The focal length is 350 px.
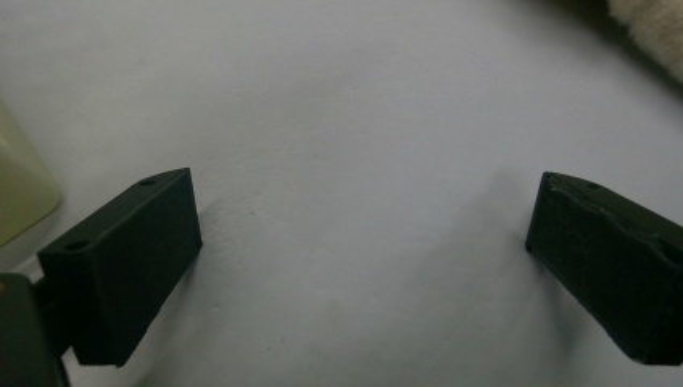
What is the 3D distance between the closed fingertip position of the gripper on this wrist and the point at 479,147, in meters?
0.038

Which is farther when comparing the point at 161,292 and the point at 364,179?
the point at 364,179

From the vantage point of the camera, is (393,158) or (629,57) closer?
(393,158)

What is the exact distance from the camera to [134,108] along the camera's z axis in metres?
0.114

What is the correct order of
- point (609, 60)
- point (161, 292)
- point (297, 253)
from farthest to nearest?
point (609, 60)
point (297, 253)
point (161, 292)

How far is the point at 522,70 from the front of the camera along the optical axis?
4.97 inches

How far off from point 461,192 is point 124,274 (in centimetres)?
8.7

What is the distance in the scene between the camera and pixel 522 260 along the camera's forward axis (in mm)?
97

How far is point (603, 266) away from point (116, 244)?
0.088 m

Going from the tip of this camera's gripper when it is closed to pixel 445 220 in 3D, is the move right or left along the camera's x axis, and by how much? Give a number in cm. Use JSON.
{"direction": "right", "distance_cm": 2.0}

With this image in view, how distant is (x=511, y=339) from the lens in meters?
0.088

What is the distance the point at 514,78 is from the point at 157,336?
0.138 meters

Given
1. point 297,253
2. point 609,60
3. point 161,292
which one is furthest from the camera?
point 609,60

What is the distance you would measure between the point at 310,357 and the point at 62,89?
0.389ft

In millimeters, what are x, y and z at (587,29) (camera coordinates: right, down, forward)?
(96, -64, 136)

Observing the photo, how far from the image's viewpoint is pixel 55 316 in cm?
5.3

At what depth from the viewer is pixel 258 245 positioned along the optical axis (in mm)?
97

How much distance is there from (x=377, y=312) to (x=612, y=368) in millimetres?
60

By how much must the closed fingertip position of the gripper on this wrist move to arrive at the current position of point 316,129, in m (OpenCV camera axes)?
(-0.018, -0.023, 0.001)

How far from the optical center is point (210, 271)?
0.094 meters

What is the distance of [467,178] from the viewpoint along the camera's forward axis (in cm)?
10.7

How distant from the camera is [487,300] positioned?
3.63 inches

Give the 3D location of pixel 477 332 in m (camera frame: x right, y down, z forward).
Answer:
(0.035, 0.036, 0.089)

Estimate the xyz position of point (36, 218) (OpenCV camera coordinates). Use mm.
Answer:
(-82, 7, 93)

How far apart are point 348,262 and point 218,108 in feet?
0.217

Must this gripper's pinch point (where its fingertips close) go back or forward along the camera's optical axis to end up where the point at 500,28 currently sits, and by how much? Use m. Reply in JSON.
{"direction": "forward", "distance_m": 0.023}

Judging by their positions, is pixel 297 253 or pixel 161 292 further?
pixel 297 253
